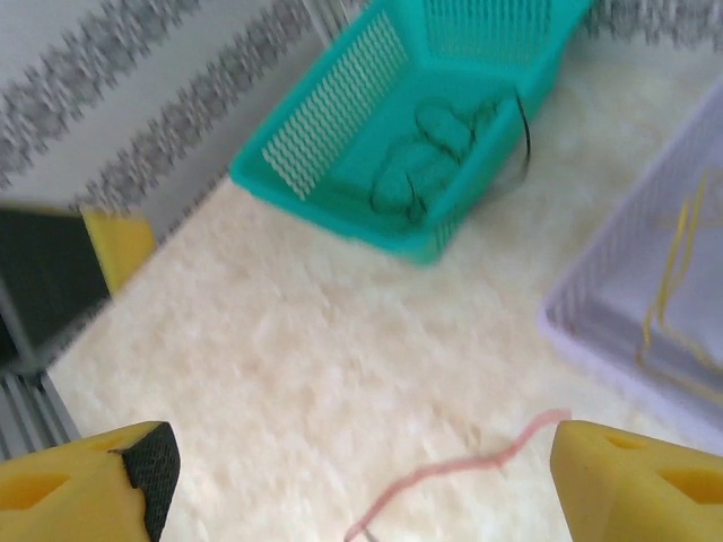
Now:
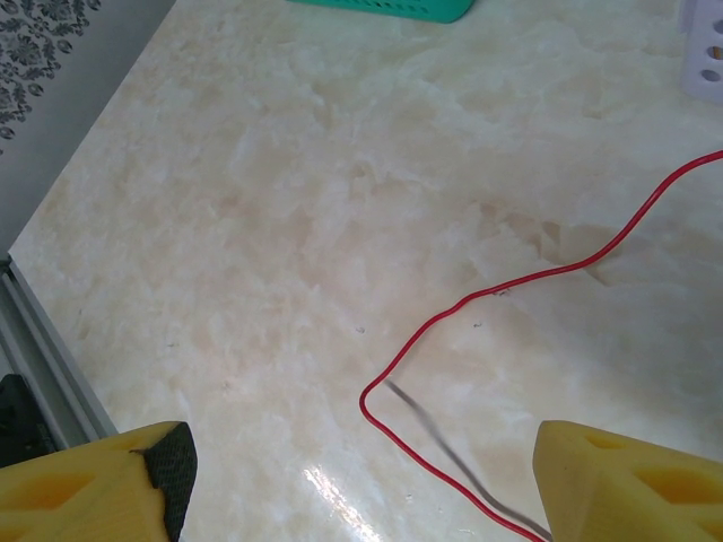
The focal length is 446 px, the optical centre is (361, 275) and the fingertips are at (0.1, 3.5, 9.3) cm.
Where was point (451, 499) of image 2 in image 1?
out of view
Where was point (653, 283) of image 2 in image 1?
[533, 480]
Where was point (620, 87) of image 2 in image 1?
[521, 341]
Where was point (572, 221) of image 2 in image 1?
[488, 428]
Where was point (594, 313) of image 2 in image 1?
[498, 495]
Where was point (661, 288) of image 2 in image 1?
[537, 484]
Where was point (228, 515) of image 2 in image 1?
out of view
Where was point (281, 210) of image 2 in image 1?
[292, 382]
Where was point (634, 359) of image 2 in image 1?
[519, 532]
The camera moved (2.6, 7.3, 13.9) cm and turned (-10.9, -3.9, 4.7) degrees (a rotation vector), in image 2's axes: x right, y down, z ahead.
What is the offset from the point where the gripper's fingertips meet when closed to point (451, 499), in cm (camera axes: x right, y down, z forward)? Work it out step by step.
Match in image 1: out of view, so can't triangulate
Estimated depth ≈ 21.7 cm
Right of the camera = (x − centre x) × depth / focal length = (451 − 361) × 21.7 / 446 = 4.4 cm
Down from the camera = (y − centre y) × depth / focal length = (499 − 275) × 21.7 / 446 = 10.9 cm
From the fingertips = (right, down, depth) − fingertips = (4.4, 10.9, 21.7) − (0.1, 3.5, 9.3) = (4.3, 7.4, 12.4) cm
If I closed now, would that point be between the fingertips? no
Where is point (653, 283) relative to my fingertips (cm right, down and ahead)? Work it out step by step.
Match in image 1: (533, 480)
Lens distortion: small
With the camera's turn undone = (533, 480) rotated by (10.9, 3.9, -4.7) degrees = (569, 374)
Disparity in y = 374 − 283 = 91 px
Pixels from centre = 374 − 275 = 99 px
Depth = (focal length × move down − pixels from centre × move ahead) / disparity = (446 × 7.3 − 99 × 13.9) / 91 = (3255.8 − 1376.1) / 91 = 1879.7 / 91 = 20.7 cm
Right of the camera ≈ 13.7 cm
Down from the camera ≈ 0.4 cm
From the fingertips = (right, down, depth) − fingertips = (13.7, 0.4, 20.7) − (0.1, 3.5, 9.3) = (13.6, -3.1, 11.4) cm
If I closed now, would that point be between the fingertips? no
